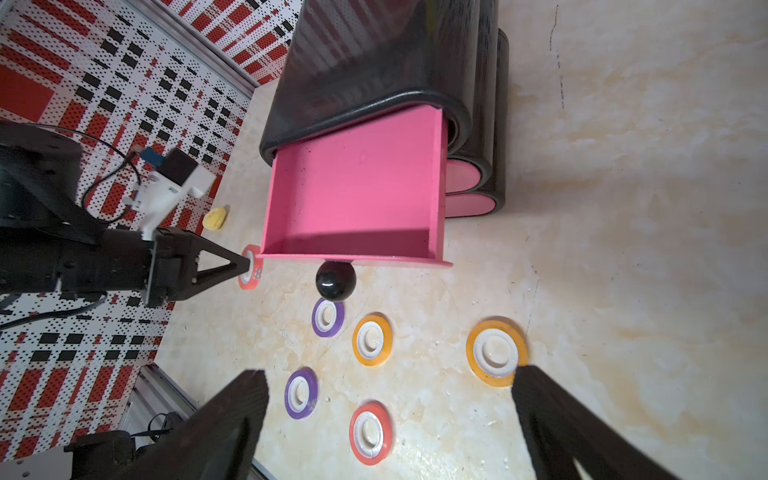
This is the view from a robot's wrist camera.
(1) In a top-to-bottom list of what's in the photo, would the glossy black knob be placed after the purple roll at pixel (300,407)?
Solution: no
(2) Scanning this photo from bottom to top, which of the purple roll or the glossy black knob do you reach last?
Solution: the glossy black knob
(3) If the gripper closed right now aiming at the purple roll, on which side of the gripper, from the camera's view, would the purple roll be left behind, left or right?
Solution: left
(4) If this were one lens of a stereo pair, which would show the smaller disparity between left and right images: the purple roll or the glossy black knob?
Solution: the purple roll
